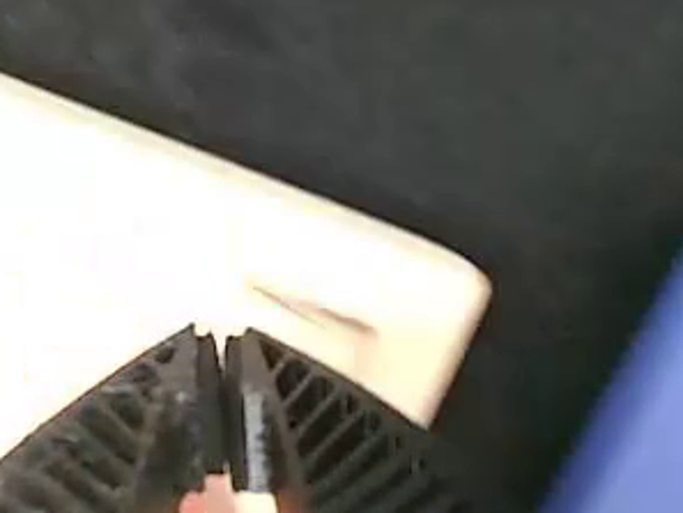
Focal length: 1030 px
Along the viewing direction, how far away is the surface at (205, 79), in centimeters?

Approximately 12.2 centimeters

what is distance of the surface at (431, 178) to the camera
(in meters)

Approximately 0.126 meters

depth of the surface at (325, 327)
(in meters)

Approximately 0.128 meters

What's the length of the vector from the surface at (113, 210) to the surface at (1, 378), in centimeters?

Approximately 2.6 centimeters

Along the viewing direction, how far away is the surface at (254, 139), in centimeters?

Approximately 12.4 centimeters

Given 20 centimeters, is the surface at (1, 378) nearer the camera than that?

Yes

